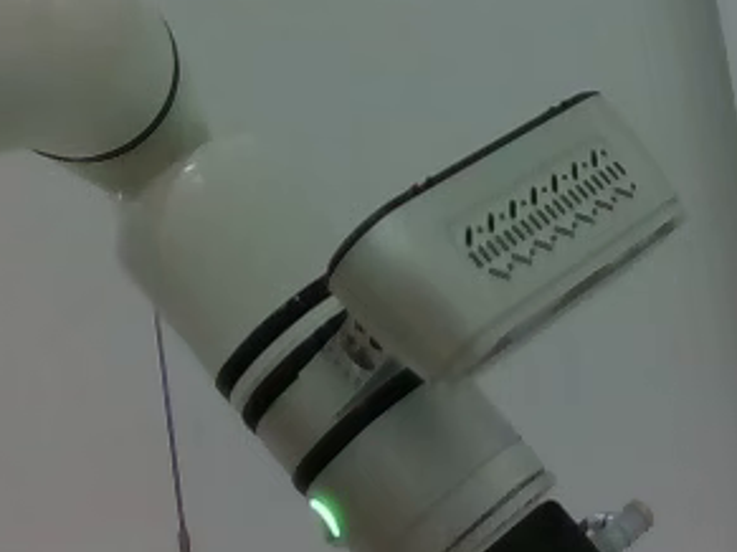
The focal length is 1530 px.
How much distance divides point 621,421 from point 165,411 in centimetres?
26.5

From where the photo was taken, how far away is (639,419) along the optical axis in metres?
0.902

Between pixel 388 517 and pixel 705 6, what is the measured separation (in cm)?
58.3

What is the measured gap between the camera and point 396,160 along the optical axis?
872mm

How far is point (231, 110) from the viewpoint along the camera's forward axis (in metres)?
0.851

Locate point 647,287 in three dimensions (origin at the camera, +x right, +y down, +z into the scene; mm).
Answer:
(165, 7, 906)

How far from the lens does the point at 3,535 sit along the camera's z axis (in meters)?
0.813

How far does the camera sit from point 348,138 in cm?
86.6

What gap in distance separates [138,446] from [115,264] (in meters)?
0.097

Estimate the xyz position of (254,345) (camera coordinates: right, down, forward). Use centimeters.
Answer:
(-3.2, 1.9, 43.4)

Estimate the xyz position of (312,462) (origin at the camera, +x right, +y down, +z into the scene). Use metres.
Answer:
(-0.015, 0.051, 0.429)

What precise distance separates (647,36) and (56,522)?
43.6 cm

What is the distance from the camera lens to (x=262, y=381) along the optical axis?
43.2cm

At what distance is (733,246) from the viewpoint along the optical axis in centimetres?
91.9

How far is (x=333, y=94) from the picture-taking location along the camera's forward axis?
0.865 meters

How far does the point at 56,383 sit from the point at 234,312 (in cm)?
40.6

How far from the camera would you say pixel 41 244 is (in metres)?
0.821
